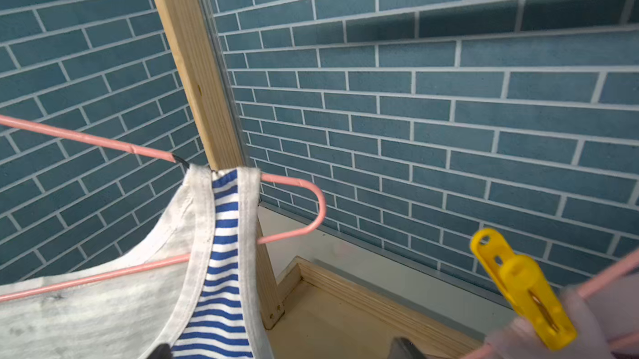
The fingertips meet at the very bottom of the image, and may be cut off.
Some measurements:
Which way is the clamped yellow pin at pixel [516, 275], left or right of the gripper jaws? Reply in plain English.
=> With respect to the fingers, the clamped yellow pin at pixel [516, 275] is located on the right.
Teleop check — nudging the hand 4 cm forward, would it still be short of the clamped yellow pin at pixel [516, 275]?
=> No
